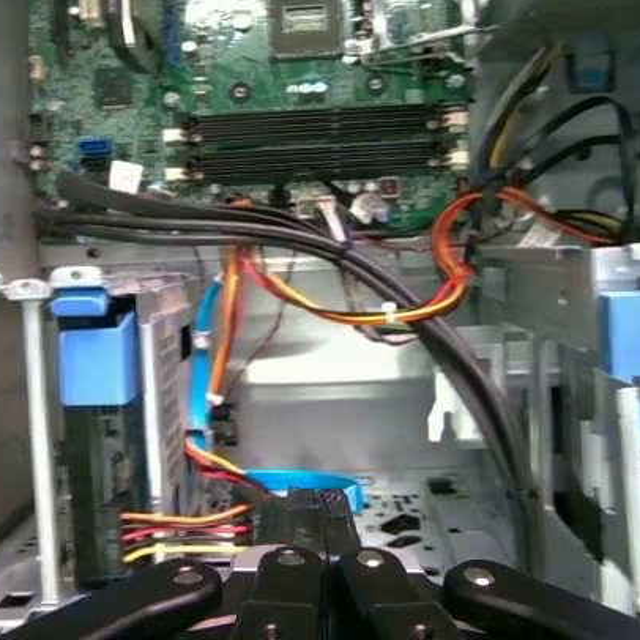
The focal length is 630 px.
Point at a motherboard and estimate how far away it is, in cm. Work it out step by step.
Pixel: (229, 48)
Opposite edges: (30, 56), (462, 56)
Size in pixels = 462 - 30 = 432 px
Real size ≈ 23.9 cm
Depth = focal length * real size / size in pixels = 630 * 23.9 / 432 = 34.9 cm
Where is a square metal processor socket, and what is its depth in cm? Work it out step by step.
Pixel: (306, 10)
Opposite edges: (270, 21), (341, 18)
Size in pixels = sqrt((341 - 270)^2 + (21 - 18)^2) = 71 px
Real size ≈ 3.9 cm
Depth = focal length * real size / size in pixels = 630 * 3.9 / 71 = 34.6 cm
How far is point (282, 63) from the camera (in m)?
0.345
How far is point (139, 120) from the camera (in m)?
0.350
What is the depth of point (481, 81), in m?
0.349
